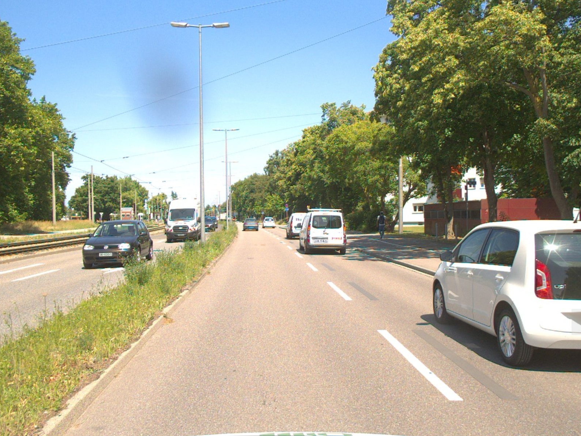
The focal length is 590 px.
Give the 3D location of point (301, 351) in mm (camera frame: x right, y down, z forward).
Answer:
(129, 1482, 6873)

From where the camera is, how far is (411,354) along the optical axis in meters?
6.76

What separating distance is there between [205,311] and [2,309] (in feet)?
12.1

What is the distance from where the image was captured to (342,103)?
6636 cm

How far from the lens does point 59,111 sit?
54218 mm

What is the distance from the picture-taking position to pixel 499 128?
25.3 meters

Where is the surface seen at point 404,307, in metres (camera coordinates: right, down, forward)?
(1.96, 1.46, 10.16)

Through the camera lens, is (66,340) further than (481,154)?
No

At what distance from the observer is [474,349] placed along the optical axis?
276 inches

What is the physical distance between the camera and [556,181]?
20.2 meters

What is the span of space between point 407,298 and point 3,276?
39.4 feet

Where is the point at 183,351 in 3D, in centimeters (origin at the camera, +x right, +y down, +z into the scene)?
(-125, 149, 686)

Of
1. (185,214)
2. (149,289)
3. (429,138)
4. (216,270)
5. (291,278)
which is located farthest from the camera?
(185,214)

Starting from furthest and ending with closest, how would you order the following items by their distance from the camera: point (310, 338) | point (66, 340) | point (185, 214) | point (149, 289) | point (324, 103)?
point (324, 103), point (185, 214), point (149, 289), point (310, 338), point (66, 340)

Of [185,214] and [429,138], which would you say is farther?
[185,214]

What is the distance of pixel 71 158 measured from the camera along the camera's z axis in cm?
7821

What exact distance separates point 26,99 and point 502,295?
1959 inches

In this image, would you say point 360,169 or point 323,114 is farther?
point 323,114

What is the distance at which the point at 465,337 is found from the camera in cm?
766

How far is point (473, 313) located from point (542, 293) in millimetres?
1769

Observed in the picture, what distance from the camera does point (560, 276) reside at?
5534mm

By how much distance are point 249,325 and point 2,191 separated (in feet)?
167

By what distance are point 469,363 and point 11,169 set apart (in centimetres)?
4847
